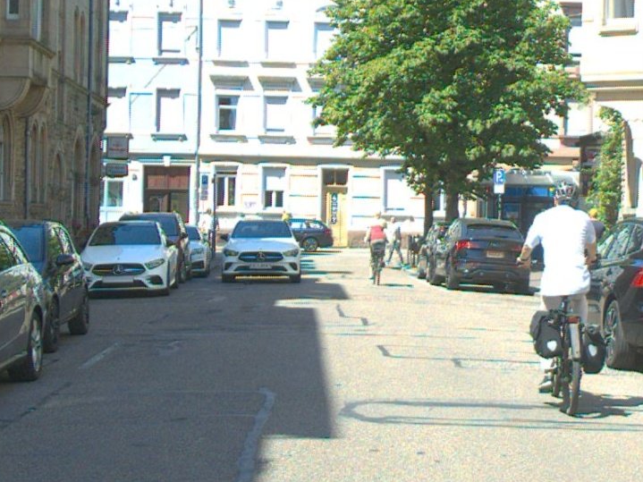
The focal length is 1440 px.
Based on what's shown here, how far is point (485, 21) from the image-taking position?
44.3m

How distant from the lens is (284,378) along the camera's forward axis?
1348 centimetres

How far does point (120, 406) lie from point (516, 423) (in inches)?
127

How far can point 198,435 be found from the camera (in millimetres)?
10158

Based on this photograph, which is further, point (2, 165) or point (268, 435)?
point (2, 165)

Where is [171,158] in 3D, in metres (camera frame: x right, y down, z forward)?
(-7.39, -3.85, 71.39)

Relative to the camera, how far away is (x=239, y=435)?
33.3ft

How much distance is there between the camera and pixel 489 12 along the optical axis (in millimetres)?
42416

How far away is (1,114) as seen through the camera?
35.2m

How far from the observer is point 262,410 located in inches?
453

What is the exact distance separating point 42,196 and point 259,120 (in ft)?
101

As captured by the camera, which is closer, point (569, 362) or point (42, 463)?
point (42, 463)

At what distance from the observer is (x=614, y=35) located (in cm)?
3217

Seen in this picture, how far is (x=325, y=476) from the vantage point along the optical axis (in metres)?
8.49

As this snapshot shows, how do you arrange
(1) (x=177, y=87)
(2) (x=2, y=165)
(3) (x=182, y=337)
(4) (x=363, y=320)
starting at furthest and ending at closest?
(1) (x=177, y=87) > (2) (x=2, y=165) > (4) (x=363, y=320) > (3) (x=182, y=337)

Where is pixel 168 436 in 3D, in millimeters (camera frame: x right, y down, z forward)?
(-1051, 1286, 10035)

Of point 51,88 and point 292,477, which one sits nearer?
point 292,477

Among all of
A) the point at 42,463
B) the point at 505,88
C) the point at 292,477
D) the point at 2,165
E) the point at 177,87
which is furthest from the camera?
the point at 177,87

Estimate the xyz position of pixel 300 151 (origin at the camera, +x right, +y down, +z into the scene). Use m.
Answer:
(-1.07, -4.20, 71.49)

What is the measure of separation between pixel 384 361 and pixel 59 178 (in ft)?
101

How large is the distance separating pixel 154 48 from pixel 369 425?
6223 centimetres

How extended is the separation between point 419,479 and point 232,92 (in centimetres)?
6378

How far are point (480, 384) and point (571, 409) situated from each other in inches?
66.0
